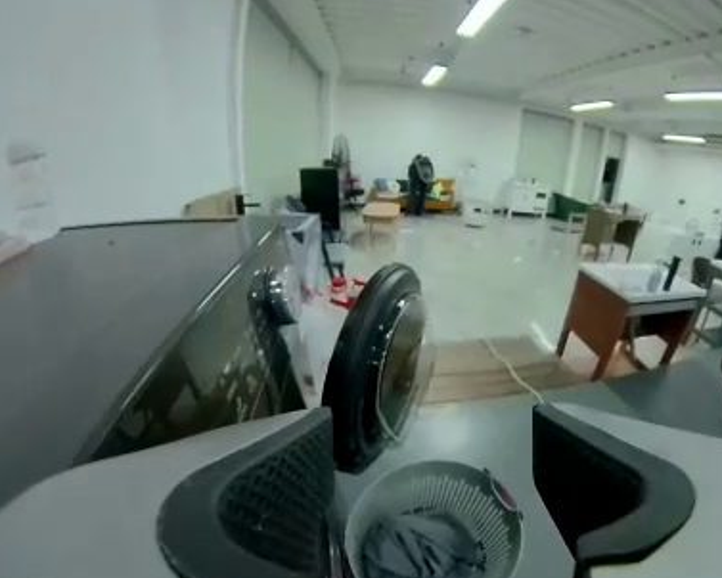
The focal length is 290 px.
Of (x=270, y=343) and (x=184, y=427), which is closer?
(x=184, y=427)

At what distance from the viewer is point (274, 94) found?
2633mm

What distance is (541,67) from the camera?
3.08 meters

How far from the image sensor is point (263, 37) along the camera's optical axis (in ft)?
6.90

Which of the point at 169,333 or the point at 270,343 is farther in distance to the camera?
the point at 270,343

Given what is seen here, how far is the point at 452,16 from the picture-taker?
7.531ft

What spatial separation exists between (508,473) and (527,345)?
41.19 inches

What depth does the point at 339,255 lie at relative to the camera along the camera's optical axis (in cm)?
247.5

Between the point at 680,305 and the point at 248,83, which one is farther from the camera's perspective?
the point at 248,83

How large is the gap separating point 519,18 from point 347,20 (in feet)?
6.68

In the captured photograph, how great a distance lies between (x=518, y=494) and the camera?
0.70 m

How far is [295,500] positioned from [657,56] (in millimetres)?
4202

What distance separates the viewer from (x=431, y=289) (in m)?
2.66

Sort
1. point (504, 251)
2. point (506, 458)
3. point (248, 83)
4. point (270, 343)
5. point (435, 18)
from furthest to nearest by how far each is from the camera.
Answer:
1. point (504, 251)
2. point (435, 18)
3. point (248, 83)
4. point (506, 458)
5. point (270, 343)

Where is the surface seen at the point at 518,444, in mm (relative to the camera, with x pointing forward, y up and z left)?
(863, -573, -528)

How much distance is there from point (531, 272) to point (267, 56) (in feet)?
11.83

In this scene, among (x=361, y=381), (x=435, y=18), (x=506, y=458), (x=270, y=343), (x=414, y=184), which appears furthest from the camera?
(x=414, y=184)

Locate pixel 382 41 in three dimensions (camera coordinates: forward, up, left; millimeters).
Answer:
(3278, 3465, -114)

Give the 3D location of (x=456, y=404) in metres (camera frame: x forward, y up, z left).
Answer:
(1.081, -0.475, -0.367)

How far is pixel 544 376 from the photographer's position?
49.92 inches

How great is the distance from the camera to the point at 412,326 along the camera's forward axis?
0.63 metres

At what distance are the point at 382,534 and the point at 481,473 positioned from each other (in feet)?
0.87

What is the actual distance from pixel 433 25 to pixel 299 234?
10.535ft
